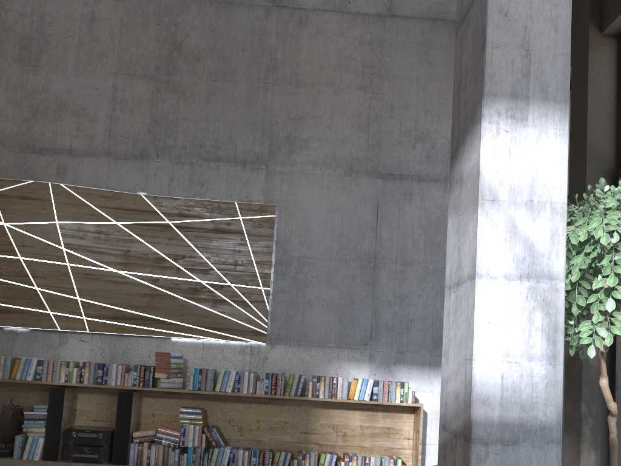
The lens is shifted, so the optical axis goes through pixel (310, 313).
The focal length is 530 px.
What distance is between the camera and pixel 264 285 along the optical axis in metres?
5.73

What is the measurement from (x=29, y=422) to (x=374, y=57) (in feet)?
17.6

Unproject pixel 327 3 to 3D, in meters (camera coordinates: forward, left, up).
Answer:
(5.91, -0.19, 3.44)

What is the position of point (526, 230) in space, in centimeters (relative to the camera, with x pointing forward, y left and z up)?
(240, -97, 37)

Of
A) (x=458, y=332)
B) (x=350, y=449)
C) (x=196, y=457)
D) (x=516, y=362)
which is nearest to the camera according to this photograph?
(x=516, y=362)

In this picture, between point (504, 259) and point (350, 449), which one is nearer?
point (504, 259)

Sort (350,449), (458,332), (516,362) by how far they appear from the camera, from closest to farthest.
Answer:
1. (516,362)
2. (458,332)
3. (350,449)

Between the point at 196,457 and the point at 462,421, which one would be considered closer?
the point at 462,421

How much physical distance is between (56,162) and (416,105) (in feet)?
13.2

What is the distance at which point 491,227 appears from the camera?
2.40m

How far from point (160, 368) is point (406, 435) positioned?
2670 millimetres

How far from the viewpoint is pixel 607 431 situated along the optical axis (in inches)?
177

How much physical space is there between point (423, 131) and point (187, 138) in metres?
2.63

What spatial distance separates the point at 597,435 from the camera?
4500 mm

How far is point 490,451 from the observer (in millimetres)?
2315

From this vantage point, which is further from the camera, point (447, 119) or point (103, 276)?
point (447, 119)

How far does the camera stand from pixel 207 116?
589 cm

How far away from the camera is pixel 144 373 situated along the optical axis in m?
5.37

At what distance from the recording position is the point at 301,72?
5964mm

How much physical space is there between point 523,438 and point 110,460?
14.5 ft

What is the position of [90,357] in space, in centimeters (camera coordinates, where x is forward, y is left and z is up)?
(563, 233, -47)

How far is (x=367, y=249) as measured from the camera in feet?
19.1

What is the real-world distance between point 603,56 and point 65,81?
5445mm
